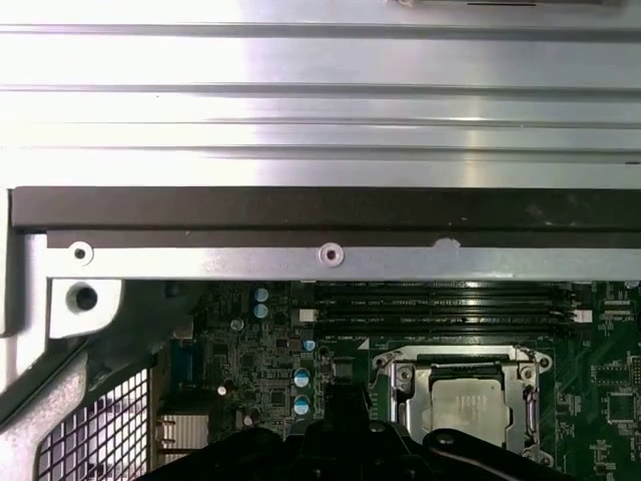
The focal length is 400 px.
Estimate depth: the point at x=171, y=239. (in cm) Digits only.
7.8
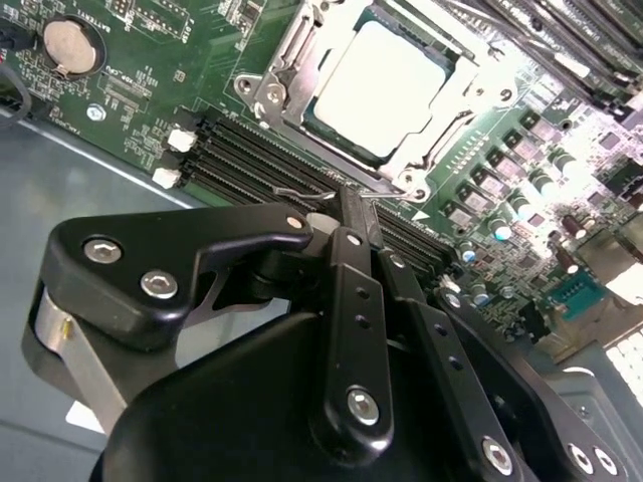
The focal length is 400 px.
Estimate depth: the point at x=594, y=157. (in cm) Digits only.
17.9
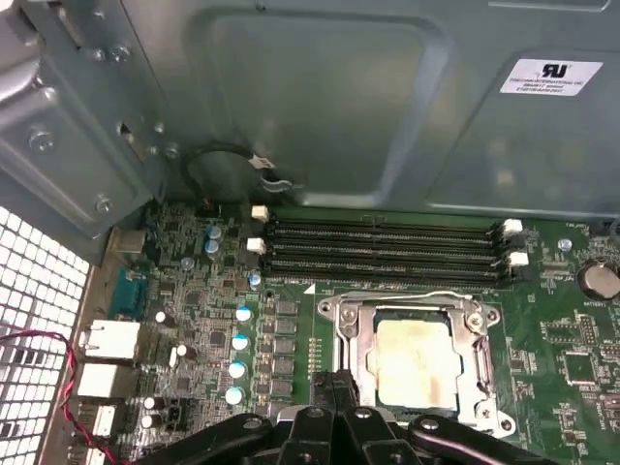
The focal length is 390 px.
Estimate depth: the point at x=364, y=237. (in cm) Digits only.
23.1
